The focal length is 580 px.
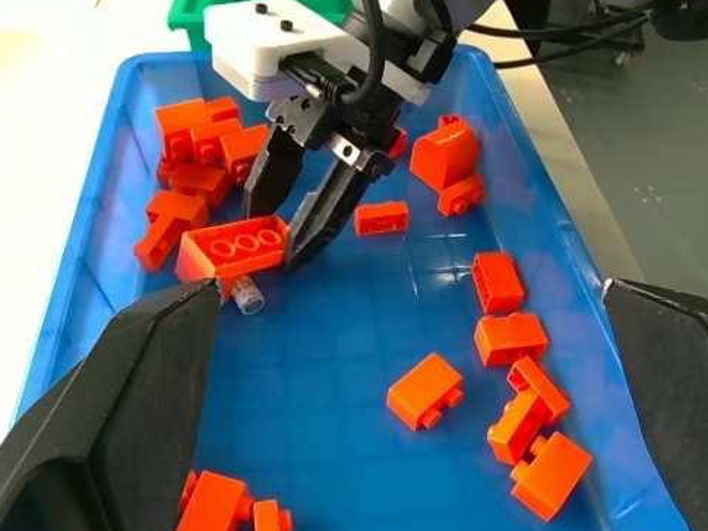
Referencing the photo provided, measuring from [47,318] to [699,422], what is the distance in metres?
0.216

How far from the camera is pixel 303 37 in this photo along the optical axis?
0.774 ft

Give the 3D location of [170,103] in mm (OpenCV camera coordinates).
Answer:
(-120, -106, 380)

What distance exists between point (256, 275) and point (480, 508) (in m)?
0.162

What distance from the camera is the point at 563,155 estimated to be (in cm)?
39.9

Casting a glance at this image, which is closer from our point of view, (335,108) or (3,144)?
(335,108)

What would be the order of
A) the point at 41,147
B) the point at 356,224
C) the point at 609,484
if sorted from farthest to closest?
the point at 41,147 > the point at 356,224 > the point at 609,484

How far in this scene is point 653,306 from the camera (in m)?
0.087

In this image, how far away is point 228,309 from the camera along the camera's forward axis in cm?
29.9

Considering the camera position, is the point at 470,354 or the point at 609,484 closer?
the point at 609,484

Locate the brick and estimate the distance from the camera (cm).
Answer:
(234, 246), 28.8 cm

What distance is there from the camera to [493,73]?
36.2cm

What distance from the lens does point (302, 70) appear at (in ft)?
0.761

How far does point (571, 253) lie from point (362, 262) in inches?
4.47

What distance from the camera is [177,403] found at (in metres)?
0.081

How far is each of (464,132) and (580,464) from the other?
204 mm

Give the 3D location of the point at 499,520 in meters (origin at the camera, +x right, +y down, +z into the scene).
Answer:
(0.058, 0.102, 0.229)

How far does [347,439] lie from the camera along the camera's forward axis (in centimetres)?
25.2
